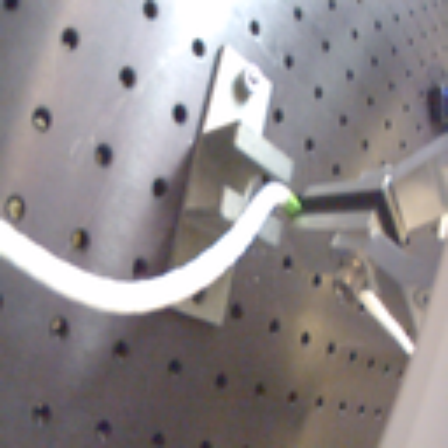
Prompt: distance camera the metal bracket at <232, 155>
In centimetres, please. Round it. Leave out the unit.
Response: 13

